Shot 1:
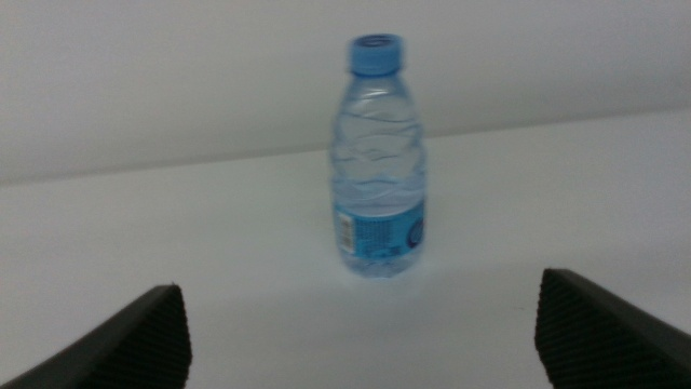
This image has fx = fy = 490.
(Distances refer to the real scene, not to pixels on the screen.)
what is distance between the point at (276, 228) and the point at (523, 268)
Roughly 8.0 in.

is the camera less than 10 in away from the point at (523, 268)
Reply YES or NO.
NO.

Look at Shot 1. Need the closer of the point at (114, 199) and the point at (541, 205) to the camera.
The point at (541, 205).

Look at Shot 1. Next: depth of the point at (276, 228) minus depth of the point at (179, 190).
Roughly -2.6 in.

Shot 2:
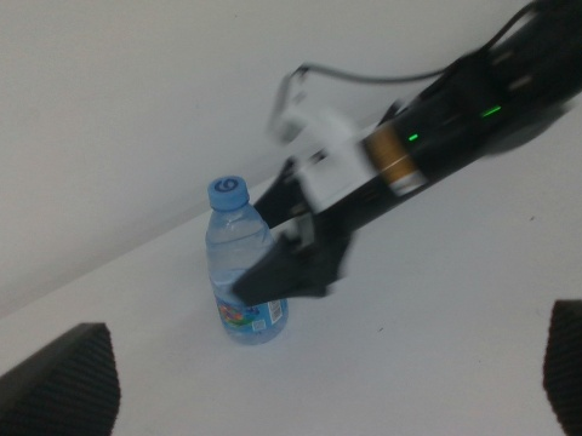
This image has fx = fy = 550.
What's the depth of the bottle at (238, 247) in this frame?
Roughly 17.9 in.

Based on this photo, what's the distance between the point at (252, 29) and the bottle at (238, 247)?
Roughly 13.8 in.

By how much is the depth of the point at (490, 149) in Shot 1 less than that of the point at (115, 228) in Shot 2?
8.0 in.

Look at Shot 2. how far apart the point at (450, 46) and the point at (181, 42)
Roughly 19.2 in.

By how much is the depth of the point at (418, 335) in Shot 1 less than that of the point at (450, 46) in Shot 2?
23.4 in.

